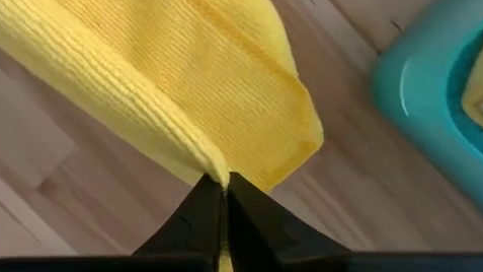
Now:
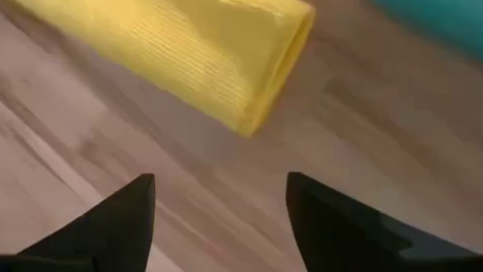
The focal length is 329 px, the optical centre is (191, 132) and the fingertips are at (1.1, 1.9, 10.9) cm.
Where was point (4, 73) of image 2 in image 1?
out of view
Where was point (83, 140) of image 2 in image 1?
[42, 177]
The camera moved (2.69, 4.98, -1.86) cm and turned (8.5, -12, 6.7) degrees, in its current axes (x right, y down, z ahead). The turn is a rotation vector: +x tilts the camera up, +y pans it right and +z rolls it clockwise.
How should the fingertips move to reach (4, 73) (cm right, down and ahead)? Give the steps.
In image 1: out of view, so can't triangulate
Estimated depth ~ 20.7 cm
Right of the camera = (x - centre x) * depth / focal length = (4 - 191) * 20.7 / 329 = -11.8 cm
Down from the camera = (y - centre y) * depth / focal length = (73 - 132) * 20.7 / 329 = -3.7 cm
From the fingertips = (right, down, depth) - fingertips = (-11.8, -3.7, 20.7) - (1.1, 1.9, 10.9) = (-12.9, -5.6, 9.8) cm
Would closing now pinch that exact spot? no
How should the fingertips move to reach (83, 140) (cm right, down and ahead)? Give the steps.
In image 1: (42, 177)
Lens distortion: small
Corrected for the turn = (42, 177) rotated by (-8.5, 12, -6.7) degrees = (124, 236)
Shift in y = 236 - 140 = 96 px
Pixels from centre = 236 - 132 = 104 px
Depth = (focal length * move down - pixels from centre * move ahead) / shift = (329 * 4.98 - 104 * (-1.86)) / 96 = (1638.42 - (-193.44)) / 96 = 1831.86 / 96 = 19.1 cm
Right of the camera = (x - centre x) * depth / focal length = (83 - 191) * 19.1 / 329 = -6.3 cm
Down from the camera = (y - centre y) * depth / focal length = (140 - 132) * 19.1 / 329 = 0.5 cm
From the fingertips = (right, down, depth) - fingertips = (-6.3, 0.5, 19.1) - (1.1, 1.9, 10.9) = (-7.4, -1.4, 8.2) cm
Would closing now pinch that exact spot? no
